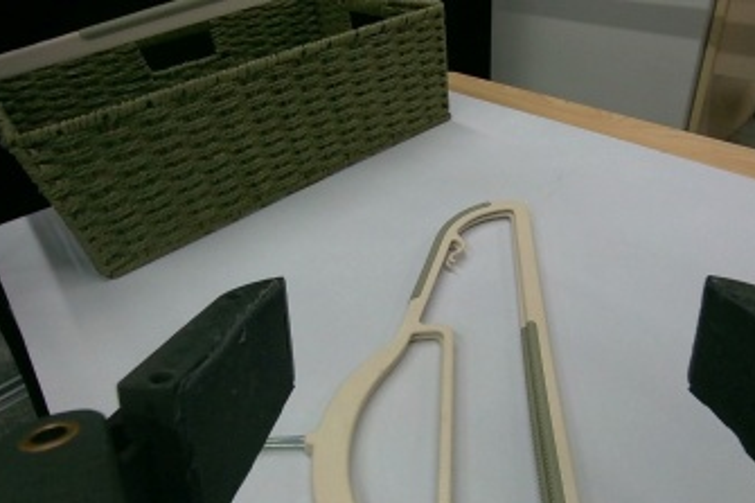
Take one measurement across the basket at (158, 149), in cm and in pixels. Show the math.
Physical size: about 36.6 cm
Edges: (39, 184), (444, 60)
Size in the image = sqrt((444 - 39)^2 + (184 - 60)^2) = 424 px
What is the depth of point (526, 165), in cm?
46.2
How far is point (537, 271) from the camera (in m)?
0.347
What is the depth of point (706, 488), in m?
0.221
